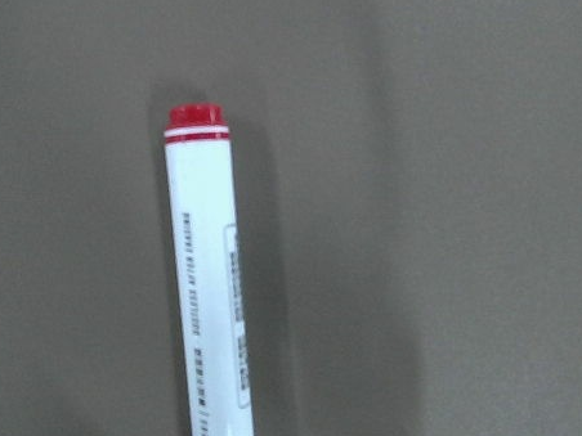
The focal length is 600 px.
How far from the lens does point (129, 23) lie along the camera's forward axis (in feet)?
0.477

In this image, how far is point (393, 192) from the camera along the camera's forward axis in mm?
153

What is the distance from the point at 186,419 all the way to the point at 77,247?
5.3 centimetres

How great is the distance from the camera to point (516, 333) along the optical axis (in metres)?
0.158

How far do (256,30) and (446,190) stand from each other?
0.062 m

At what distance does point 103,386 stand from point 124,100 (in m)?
0.073

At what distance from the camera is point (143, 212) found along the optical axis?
149 mm

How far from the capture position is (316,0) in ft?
0.486

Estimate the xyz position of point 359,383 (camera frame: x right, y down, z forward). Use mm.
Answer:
(18, 43, 156)

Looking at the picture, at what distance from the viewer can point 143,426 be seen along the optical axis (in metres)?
0.153

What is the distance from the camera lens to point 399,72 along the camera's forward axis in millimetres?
151

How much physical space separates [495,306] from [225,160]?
0.078 metres

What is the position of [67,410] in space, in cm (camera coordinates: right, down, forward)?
(-5.8, 5.0, 15.1)

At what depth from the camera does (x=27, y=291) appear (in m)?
0.149

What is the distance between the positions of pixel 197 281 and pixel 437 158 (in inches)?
2.64

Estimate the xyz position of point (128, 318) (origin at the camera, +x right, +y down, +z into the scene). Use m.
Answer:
(-0.042, 0.026, 0.151)

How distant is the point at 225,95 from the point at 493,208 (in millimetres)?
73

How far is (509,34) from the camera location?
152 mm
